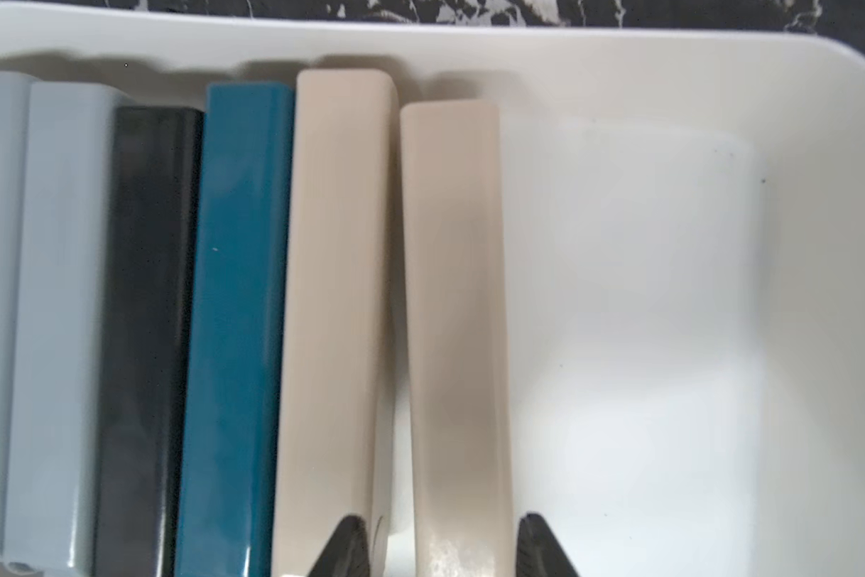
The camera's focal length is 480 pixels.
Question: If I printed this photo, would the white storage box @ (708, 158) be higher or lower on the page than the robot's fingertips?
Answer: higher

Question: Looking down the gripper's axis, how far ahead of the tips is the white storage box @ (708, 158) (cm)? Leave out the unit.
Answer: 9.0

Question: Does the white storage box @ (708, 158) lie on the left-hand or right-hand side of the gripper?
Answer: right

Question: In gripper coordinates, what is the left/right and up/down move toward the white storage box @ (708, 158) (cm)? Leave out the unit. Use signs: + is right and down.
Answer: [8.3, -4.8]

